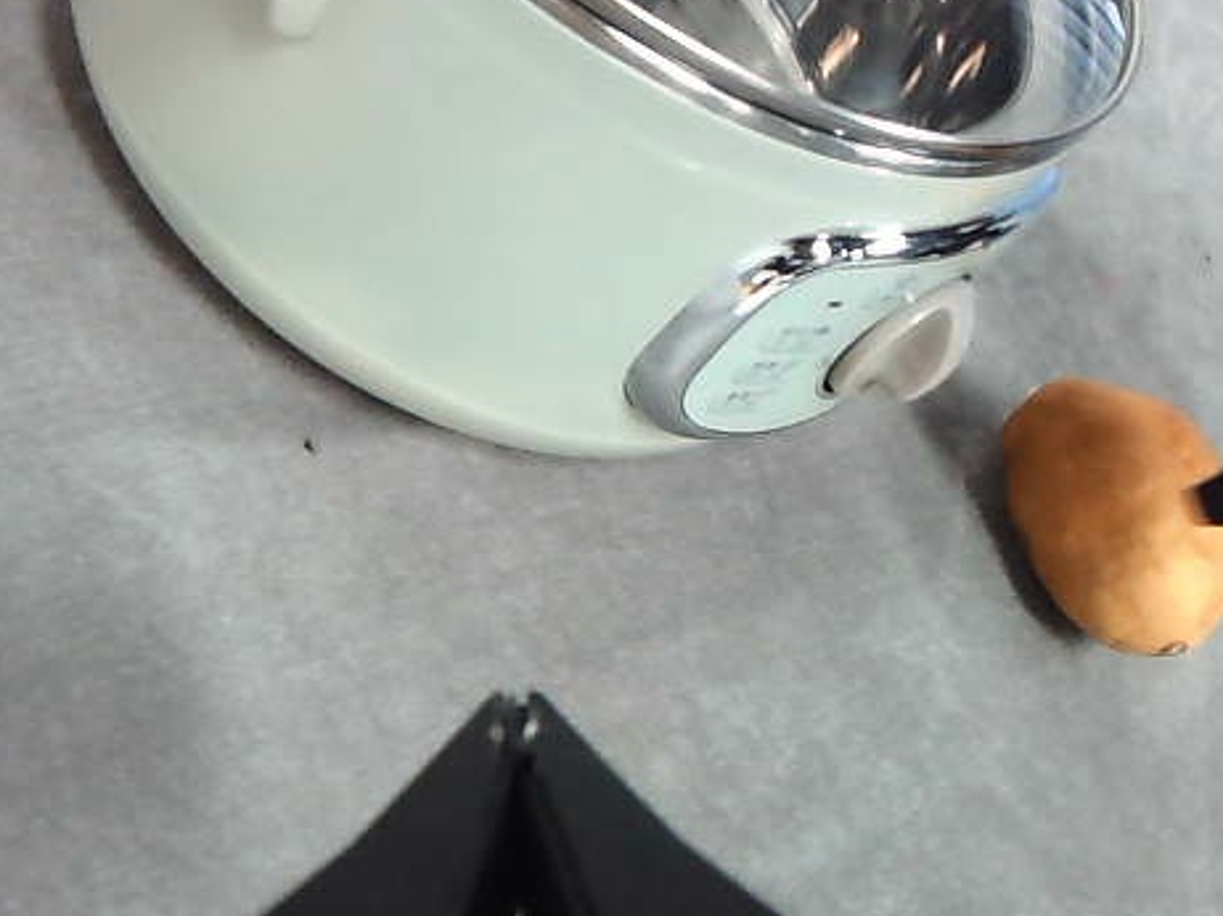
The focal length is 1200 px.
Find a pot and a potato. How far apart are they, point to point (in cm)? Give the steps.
Pot: pixel (522, 226), depth ≈ 23.3 cm
Potato: pixel (1123, 514), depth ≈ 37.2 cm
Offset across the image ≈ 19.5 cm
Depth offset = 37.2 − 23.3 = 13.9 cm
Straight-line distance = √(offset across the image² + depth offset²) = √(19.5² + 13.9²) = 23.9 cm
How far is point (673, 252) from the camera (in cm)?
23.4
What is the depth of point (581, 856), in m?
0.093
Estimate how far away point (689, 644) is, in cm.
32.7
